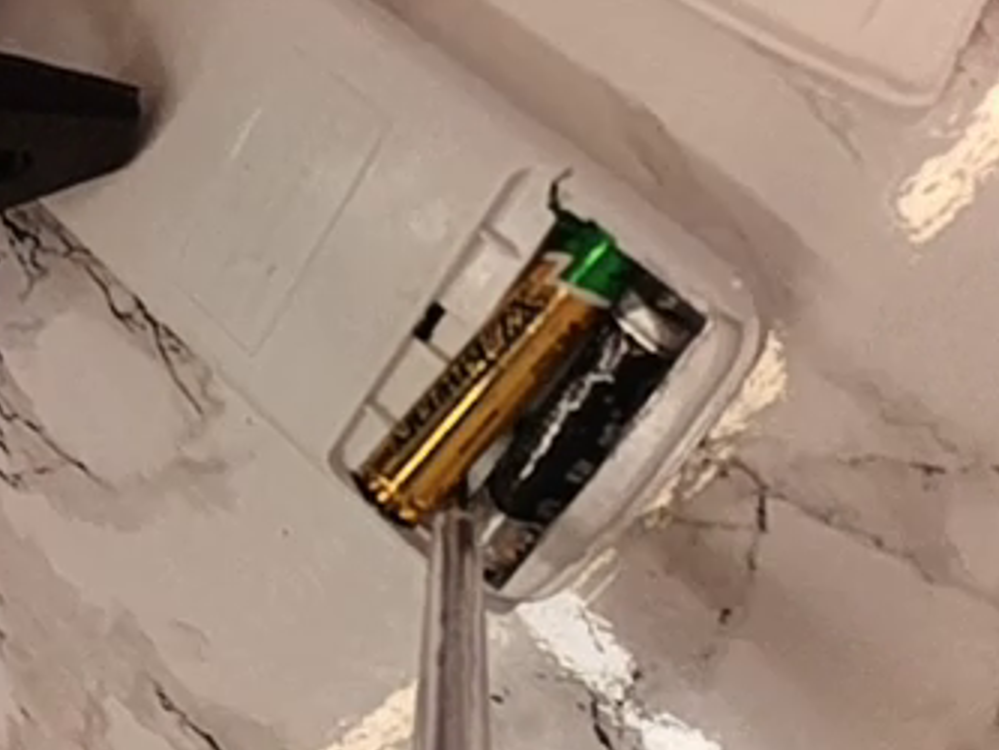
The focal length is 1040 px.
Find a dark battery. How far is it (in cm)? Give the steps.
Pixel: (577, 427)
Opposite edges: (539, 406), (606, 457)
Size in the image = sqrt((606 - 539)^2 + (457 - 406)^2) = 84 px
Real size ≈ 1.0 cm
Depth = focal length * real size / size in the image = 1040 * 1.0 / 84 = 12.4 cm
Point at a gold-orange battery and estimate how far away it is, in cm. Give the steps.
Pixel: (556, 307)
Opposite edges: (388, 511), (609, 239)
Size in the image = sqrt((609 - 388)^2 + (511 - 239)^2) = 350 px
Real size ≈ 4.3 cm
Depth = focal length * real size / size in the image = 1040 * 4.3 / 350 = 12.8 cm
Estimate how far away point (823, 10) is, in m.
0.120
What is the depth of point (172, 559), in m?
0.166
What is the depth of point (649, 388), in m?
0.118
